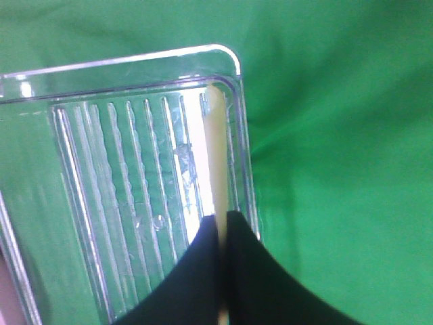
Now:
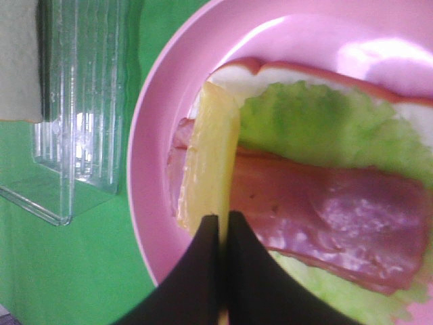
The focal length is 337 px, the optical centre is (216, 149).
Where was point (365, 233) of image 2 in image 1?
out of view
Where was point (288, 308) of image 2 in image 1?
on the gripper
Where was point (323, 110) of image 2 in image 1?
out of view
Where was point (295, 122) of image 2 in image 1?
out of view
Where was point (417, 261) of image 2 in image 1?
out of view
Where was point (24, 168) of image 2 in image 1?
out of view
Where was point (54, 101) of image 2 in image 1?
out of view
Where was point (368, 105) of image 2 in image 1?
out of view
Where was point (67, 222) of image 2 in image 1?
out of view
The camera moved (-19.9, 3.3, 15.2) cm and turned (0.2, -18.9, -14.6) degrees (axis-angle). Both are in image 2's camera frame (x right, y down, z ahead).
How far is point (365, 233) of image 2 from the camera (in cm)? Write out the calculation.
Same point in image 1: out of view, so can't triangulate
Estimated depth ≈ 13.7 cm
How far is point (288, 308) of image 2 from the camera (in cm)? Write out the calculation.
Same point in image 1: it moves with the camera, so can't triangulate
Estimated depth ≈ 6.5 cm
